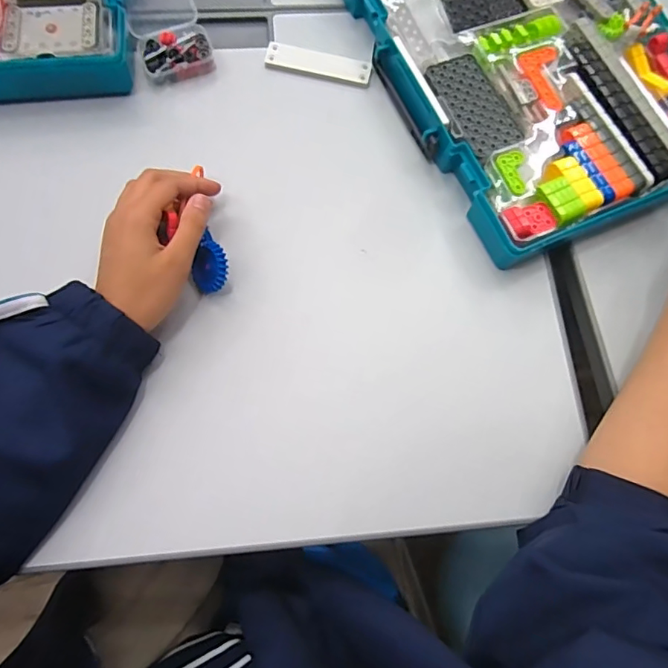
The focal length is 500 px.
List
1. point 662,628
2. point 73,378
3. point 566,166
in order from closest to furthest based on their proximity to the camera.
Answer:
point 662,628, point 73,378, point 566,166

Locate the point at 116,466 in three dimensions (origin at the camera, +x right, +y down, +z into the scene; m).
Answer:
(-0.163, 0.098, 0.373)

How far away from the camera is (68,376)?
33.4 cm

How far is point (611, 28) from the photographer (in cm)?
45.7

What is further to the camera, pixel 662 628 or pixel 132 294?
pixel 132 294

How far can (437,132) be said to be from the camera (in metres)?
0.425

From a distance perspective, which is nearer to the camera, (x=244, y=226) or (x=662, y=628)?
(x=662, y=628)

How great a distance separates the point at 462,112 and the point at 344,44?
0.143 m

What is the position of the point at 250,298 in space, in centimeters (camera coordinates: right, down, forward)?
(-7.0, -3.0, 41.4)

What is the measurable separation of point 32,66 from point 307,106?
23.6cm

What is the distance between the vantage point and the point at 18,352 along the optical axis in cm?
32.2

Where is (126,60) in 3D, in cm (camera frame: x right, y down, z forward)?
(-18.4, -24.4, 43.9)

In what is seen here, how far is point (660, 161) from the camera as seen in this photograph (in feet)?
1.376

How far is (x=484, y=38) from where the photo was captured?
1.474ft

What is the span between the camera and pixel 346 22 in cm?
49.1

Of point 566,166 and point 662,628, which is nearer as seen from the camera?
point 662,628

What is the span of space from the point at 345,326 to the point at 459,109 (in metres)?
0.213

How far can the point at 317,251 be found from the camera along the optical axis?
0.428 m

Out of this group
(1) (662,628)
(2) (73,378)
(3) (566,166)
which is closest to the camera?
(1) (662,628)

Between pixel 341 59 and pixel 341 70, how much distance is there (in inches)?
0.43

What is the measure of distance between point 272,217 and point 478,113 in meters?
0.202

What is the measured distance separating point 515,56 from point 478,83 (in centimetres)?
4.4

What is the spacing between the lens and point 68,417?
0.340 m
